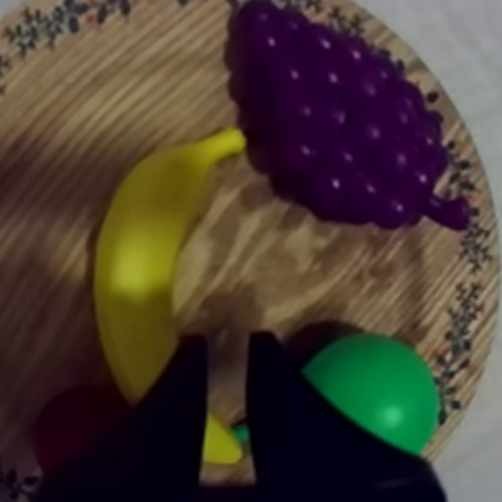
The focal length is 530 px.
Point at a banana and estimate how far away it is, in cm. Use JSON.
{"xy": [158, 198], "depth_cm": 22.4}
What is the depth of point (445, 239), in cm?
26.5
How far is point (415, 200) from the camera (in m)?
0.218
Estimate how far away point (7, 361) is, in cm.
23.7
